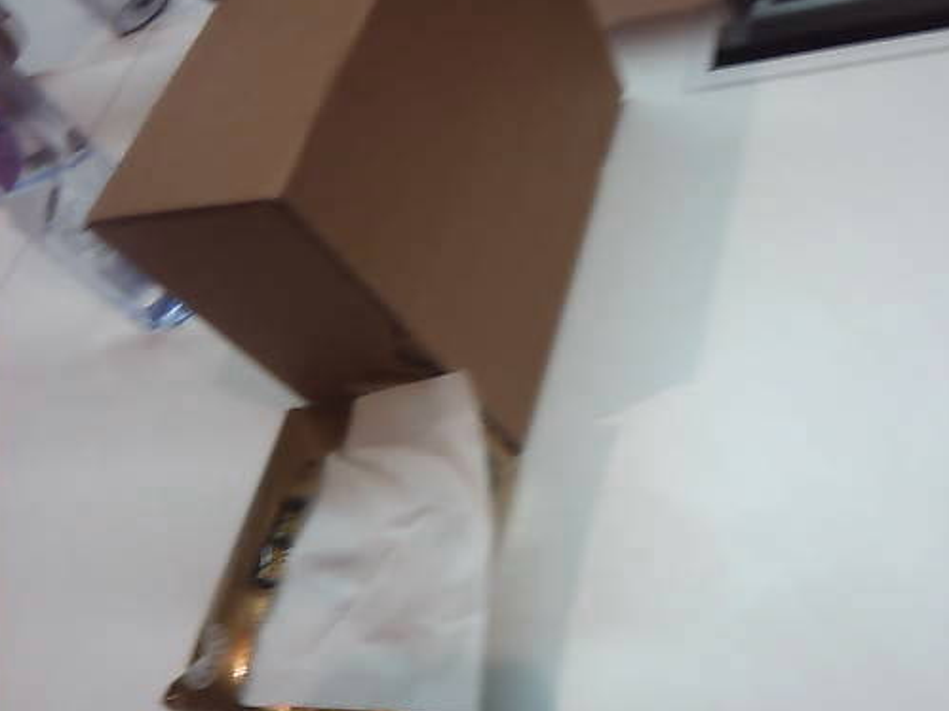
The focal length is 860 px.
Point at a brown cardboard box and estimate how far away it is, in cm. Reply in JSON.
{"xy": [358, 177], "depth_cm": 29.4}
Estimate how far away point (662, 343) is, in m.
0.415
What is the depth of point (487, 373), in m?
0.371
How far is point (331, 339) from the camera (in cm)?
34.0
